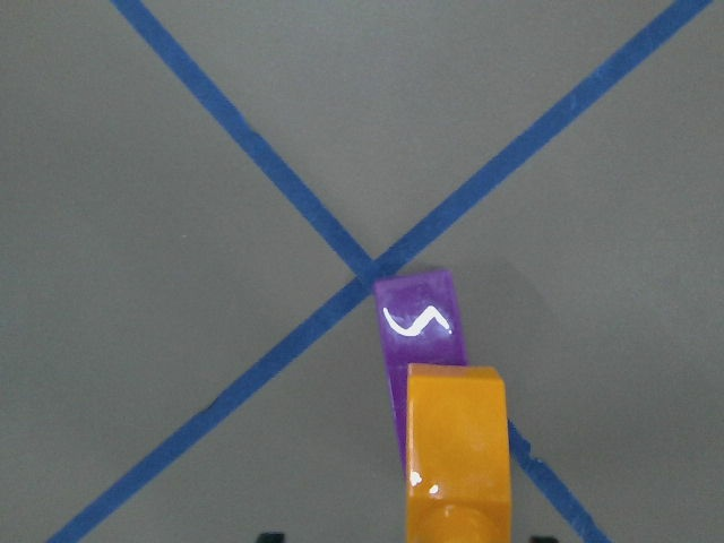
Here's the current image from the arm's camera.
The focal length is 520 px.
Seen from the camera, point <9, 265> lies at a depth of twenty-nine centimetres.
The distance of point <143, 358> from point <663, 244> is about twenty-seven centimetres.
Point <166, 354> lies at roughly twenty-eight centimetres from the camera.
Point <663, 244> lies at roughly twenty-five centimetres from the camera.
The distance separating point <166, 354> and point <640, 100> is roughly twenty-seven centimetres.
